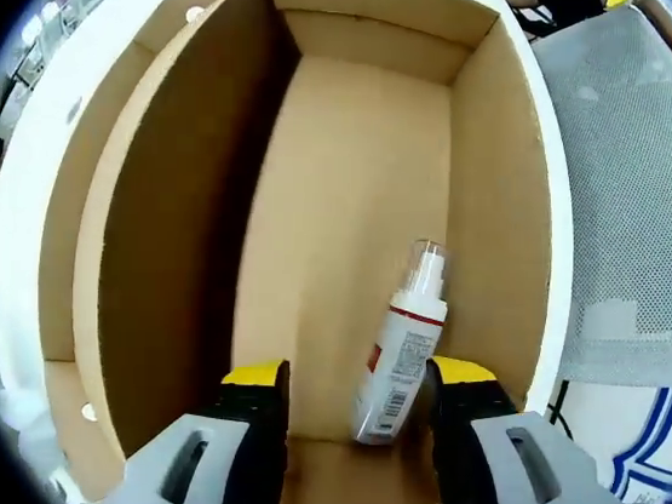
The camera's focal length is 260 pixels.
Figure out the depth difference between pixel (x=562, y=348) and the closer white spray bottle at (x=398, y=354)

approximately 3.5 cm

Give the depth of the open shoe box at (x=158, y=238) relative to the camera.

approximately 8.9 cm

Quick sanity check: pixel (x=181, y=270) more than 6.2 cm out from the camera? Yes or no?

yes

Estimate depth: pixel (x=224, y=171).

approximately 13.4 cm

